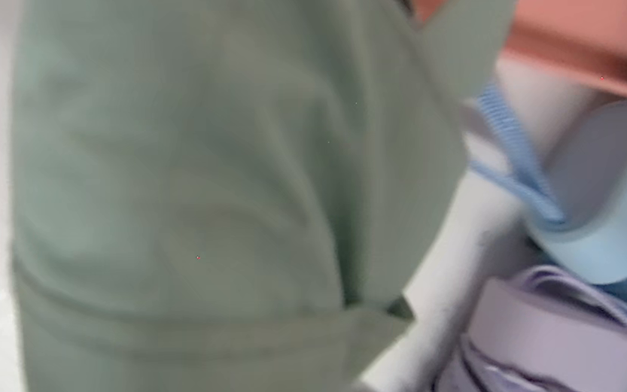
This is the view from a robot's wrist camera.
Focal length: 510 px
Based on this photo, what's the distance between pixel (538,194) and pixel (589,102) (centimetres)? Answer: Roughly 4.7 centimetres
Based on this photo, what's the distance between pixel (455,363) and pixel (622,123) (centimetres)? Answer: Roughly 9.2 centimetres
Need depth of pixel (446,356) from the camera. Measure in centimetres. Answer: Roughly 21.2 centimetres
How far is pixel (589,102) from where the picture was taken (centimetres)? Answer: Roughly 19.8 centimetres
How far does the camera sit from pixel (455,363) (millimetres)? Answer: Roughly 202 millimetres
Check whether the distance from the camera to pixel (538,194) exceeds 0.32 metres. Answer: No
